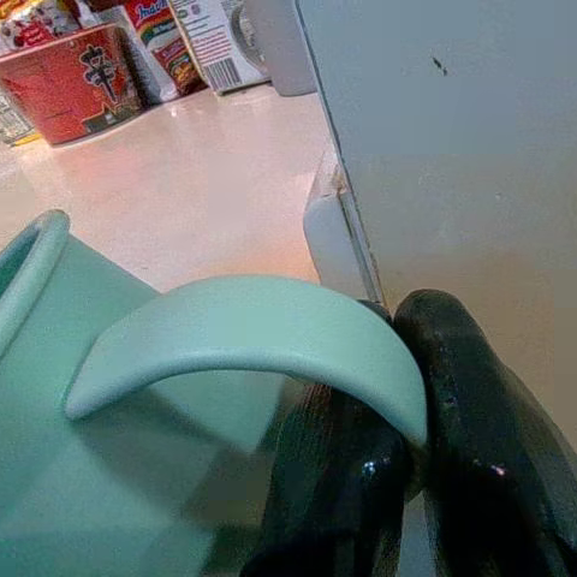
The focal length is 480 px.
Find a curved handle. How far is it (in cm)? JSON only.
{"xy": [291, 327], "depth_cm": 6.2}
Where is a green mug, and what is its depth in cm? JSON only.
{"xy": [147, 421], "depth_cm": 7.6}
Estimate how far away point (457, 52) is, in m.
0.099
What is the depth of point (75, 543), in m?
0.067
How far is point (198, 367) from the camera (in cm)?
6.1
